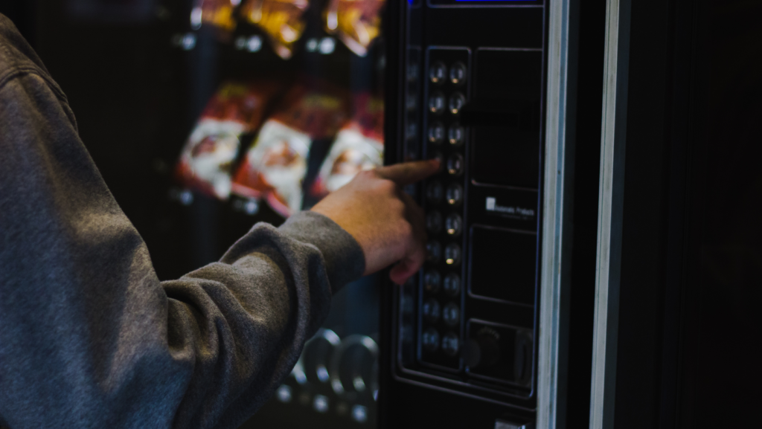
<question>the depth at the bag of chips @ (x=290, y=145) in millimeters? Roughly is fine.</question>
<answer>Depth: 1440 mm.</answer>
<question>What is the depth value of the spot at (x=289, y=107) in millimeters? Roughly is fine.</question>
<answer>It's 1435 mm away.</answer>
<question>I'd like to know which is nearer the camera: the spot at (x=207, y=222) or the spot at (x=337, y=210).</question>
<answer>The spot at (x=337, y=210) is the nearer one.</answer>
